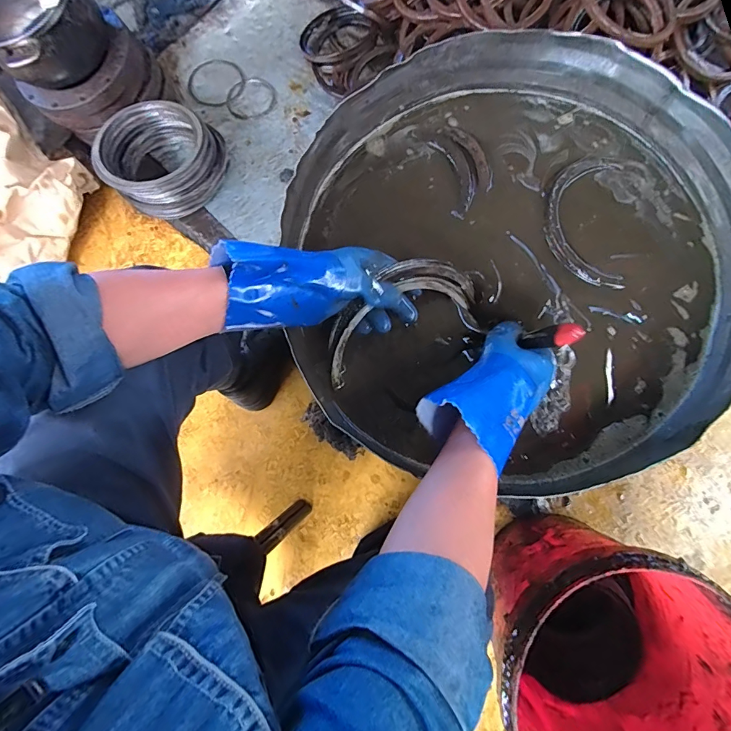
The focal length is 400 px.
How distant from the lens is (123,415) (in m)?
0.41

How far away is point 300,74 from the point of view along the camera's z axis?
941mm

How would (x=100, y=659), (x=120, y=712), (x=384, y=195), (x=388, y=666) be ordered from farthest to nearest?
(x=384, y=195) → (x=388, y=666) → (x=100, y=659) → (x=120, y=712)

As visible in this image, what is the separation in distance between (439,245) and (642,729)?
72.2 centimetres

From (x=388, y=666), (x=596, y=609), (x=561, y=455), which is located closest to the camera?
(x=388, y=666)

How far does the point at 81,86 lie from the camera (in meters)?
0.80

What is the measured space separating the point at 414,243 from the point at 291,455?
1.640 ft

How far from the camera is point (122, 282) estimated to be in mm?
351

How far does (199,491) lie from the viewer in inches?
33.25

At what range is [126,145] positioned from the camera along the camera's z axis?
2.874 feet

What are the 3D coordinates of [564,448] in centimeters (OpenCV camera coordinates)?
(24.4, 10.0, 48.0)

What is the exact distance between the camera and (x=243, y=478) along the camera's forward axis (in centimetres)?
83.9

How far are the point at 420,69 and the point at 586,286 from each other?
1.192 feet

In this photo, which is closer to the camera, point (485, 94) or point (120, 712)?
point (120, 712)

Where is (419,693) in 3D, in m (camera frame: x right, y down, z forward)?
(0.031, 0.182, 0.232)

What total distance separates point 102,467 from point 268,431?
42.5cm

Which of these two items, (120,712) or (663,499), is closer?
(120,712)

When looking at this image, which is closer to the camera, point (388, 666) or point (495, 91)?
point (388, 666)

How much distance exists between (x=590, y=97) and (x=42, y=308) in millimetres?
693

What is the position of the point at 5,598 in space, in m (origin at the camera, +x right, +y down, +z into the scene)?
(-0.172, 0.111, 0.209)

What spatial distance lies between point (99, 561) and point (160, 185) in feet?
2.49

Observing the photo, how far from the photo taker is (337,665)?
24.9cm

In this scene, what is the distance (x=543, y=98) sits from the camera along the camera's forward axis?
555 millimetres
